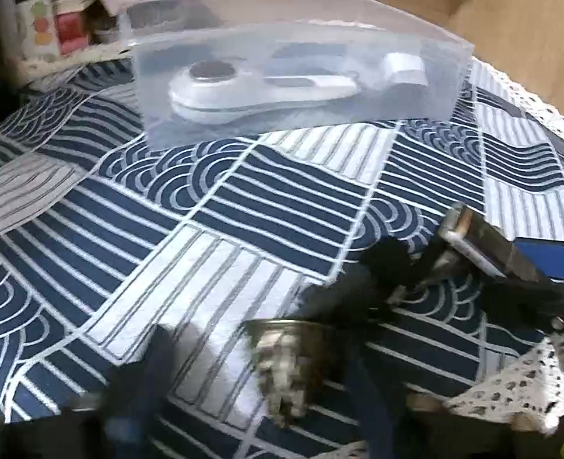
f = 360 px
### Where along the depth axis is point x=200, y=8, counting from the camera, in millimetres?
approximately 280 millimetres

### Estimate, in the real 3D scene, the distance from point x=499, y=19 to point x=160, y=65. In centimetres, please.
approximately 47.0 centimetres

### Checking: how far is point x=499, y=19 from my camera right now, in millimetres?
approximately 368 millimetres

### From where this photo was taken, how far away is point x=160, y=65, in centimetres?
approximately 16.4 centimetres

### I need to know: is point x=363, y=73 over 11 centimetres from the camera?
yes

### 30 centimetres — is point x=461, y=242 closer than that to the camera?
yes

